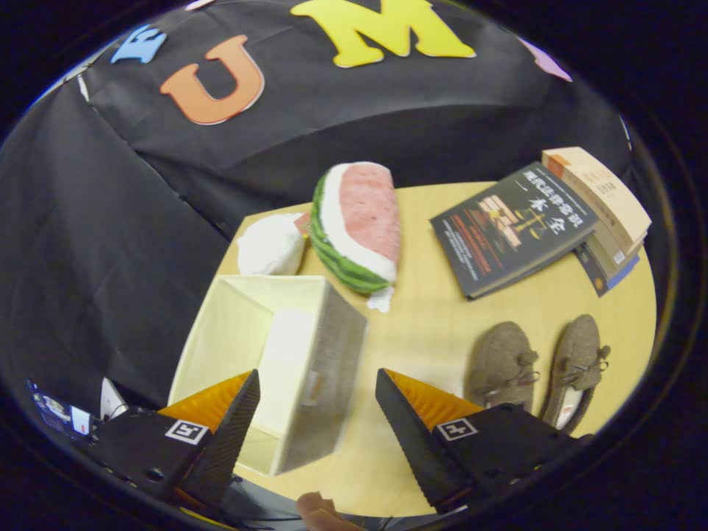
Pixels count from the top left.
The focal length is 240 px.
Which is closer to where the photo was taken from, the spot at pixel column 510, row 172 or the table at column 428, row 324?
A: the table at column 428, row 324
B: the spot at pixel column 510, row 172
A: the table at column 428, row 324
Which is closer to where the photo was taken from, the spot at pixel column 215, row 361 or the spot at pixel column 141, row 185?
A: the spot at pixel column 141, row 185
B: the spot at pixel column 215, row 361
B: the spot at pixel column 215, row 361
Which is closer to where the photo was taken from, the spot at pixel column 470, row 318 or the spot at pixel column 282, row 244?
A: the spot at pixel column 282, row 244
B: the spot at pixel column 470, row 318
B: the spot at pixel column 470, row 318
